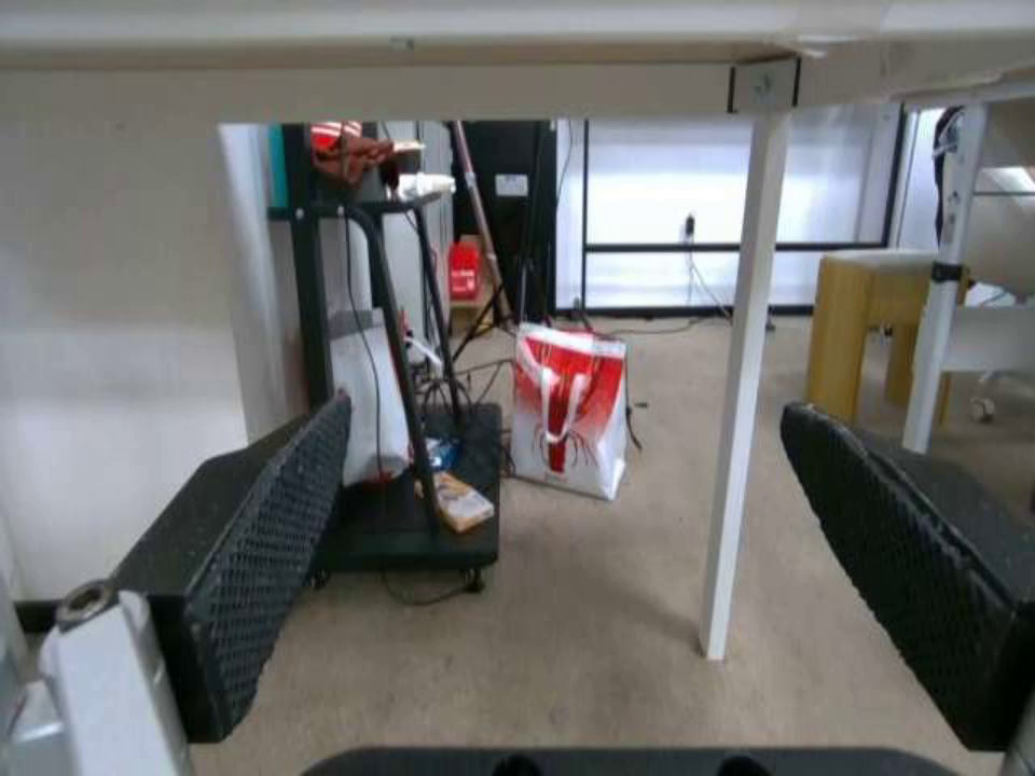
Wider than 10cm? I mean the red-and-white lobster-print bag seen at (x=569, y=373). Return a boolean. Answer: True
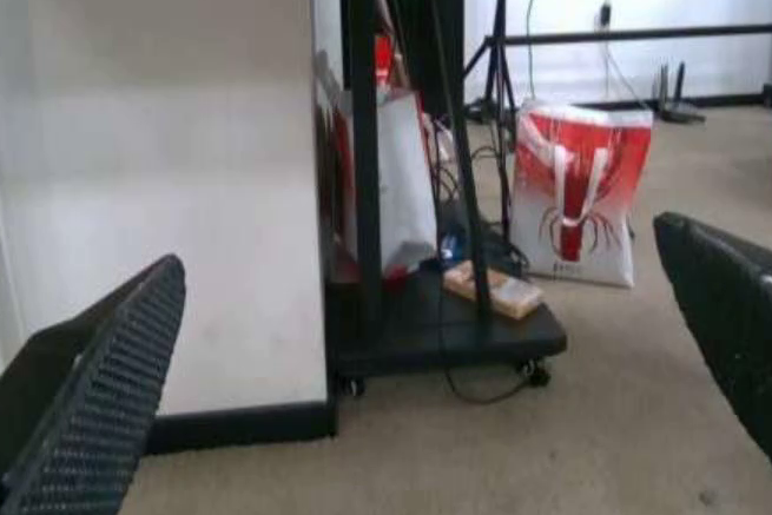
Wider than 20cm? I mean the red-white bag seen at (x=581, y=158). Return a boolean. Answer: True
